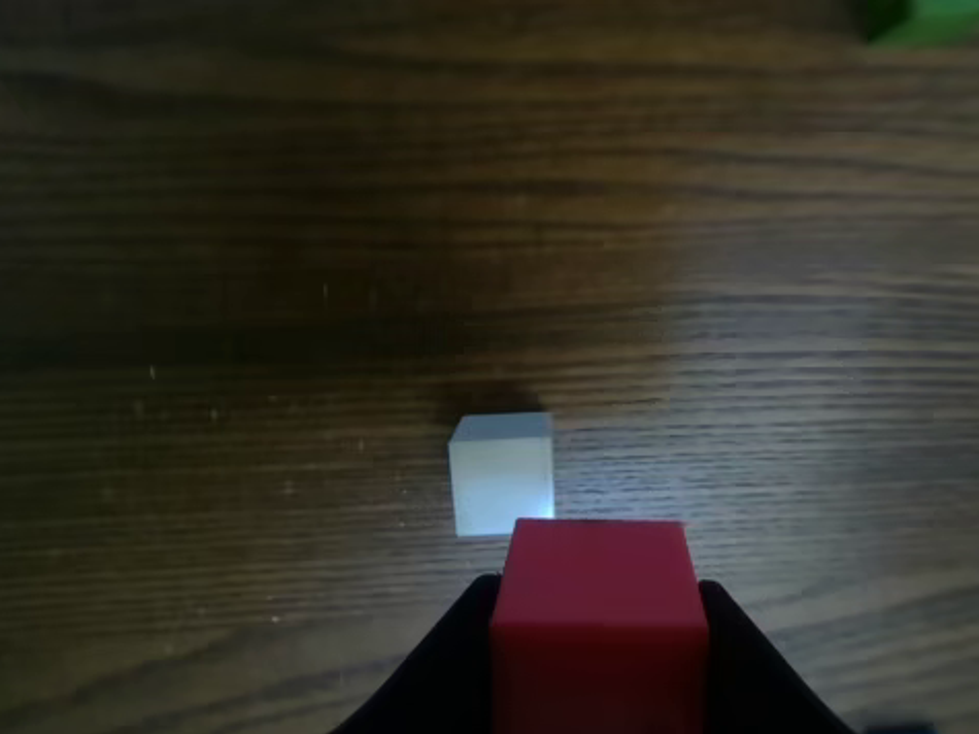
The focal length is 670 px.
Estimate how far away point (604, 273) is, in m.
0.19
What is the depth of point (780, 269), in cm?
19.2
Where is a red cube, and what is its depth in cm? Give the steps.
Position in the image: (596, 629)
Endpoints: (491, 630), (707, 630)
Apparent size = 707 − 491 = 216 px
True size ≈ 2.5 cm
Distance = focal length × true size ÷ apparent size = 670 × 2.5 ÷ 216 = 7.8 cm
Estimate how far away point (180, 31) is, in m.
0.17
